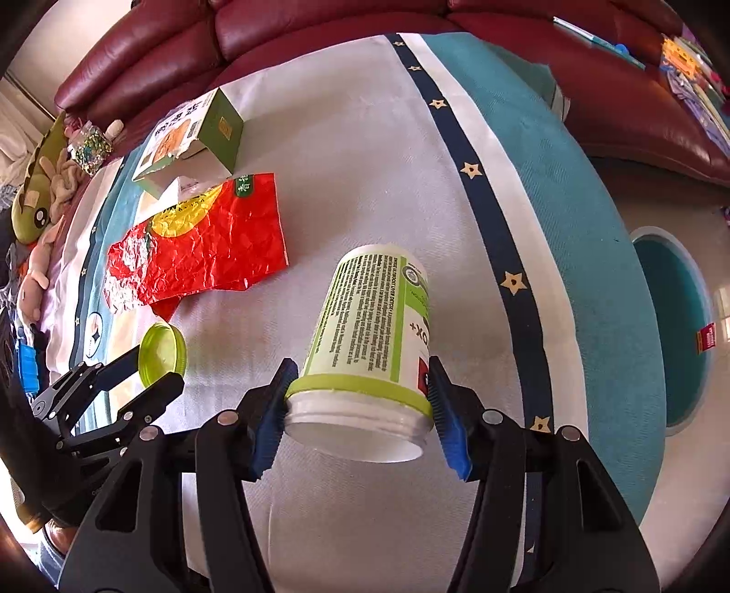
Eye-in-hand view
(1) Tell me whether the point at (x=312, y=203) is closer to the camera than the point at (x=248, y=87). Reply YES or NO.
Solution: YES
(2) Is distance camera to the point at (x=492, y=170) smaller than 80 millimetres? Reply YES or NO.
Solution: NO
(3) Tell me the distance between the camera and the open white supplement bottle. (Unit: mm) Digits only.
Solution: 98
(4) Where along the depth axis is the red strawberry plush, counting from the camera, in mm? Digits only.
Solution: not in the image
